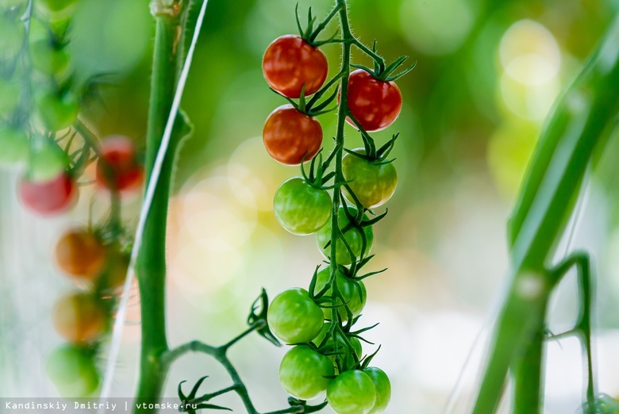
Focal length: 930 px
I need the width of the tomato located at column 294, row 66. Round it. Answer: approximately 0.03 m
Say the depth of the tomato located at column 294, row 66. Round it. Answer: approximately 0.39 m
